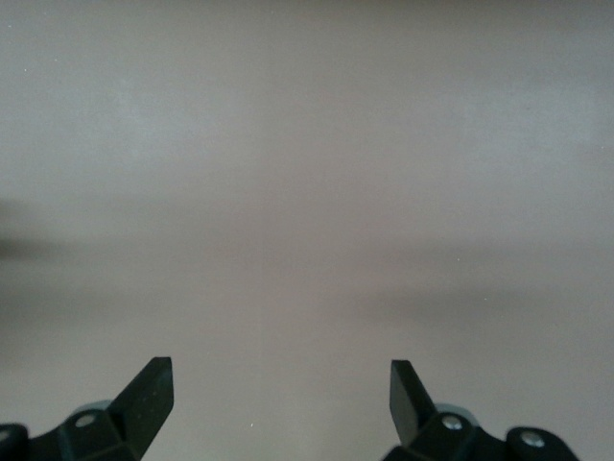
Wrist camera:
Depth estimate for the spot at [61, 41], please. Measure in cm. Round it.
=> 51 cm
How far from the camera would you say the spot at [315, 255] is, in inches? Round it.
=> 22 in
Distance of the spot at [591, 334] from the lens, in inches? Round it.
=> 23 in
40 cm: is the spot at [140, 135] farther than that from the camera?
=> yes
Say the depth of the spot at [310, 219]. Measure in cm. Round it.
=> 55 cm
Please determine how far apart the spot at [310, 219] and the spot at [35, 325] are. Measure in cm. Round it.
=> 46 cm
